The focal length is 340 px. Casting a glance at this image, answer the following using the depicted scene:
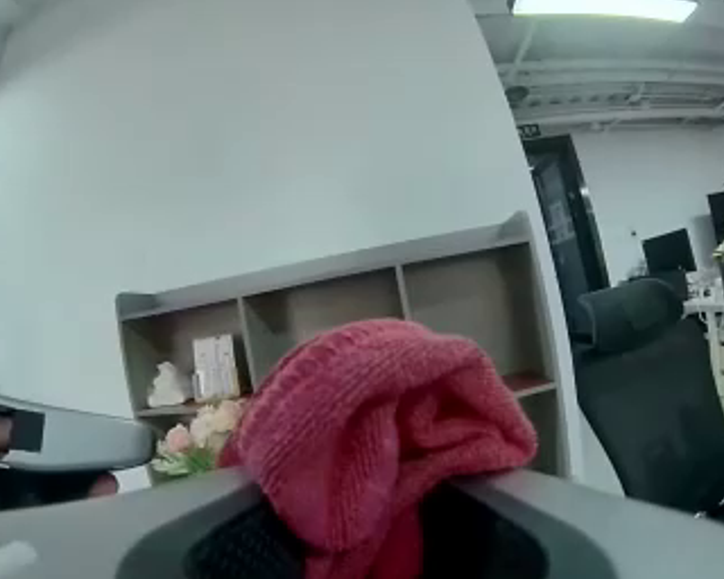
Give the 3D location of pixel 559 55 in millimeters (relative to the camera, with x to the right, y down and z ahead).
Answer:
(1617, -1914, 2227)

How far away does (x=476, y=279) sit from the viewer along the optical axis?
72.3 centimetres

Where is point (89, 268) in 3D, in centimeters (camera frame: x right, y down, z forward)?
(-77.9, -5.8, 83.0)

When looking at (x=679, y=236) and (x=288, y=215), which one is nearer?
(x=288, y=215)

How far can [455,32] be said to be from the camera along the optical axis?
2.505 ft

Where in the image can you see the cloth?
(381, 430)

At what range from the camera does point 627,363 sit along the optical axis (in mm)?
763

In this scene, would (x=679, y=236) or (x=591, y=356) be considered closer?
(x=591, y=356)

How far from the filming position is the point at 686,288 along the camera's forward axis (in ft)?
7.160

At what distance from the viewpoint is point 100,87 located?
0.878 m

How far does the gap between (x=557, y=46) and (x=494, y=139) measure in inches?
95.09

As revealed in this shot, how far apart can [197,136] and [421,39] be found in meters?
0.647

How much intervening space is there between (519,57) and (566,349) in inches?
94.62

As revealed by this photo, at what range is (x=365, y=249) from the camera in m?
0.749

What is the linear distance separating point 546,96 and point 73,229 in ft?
12.343

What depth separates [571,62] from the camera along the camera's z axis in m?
2.235

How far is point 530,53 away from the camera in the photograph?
2.198m
